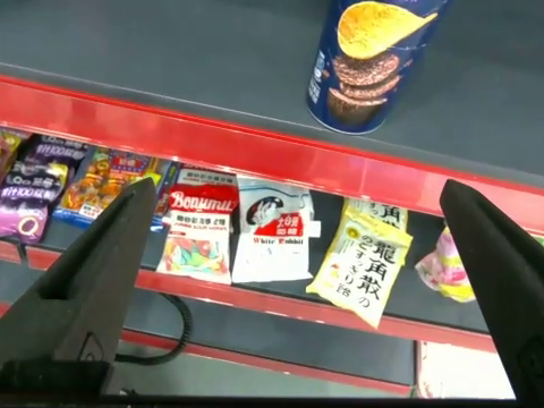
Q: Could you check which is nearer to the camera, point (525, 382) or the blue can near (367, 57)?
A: point (525, 382)
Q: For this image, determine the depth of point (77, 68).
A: 0.289 m
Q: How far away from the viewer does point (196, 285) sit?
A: 0.650 m
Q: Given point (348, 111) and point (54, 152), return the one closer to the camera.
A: point (348, 111)
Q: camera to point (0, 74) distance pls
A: 0.285 m
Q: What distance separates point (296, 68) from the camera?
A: 0.318 m
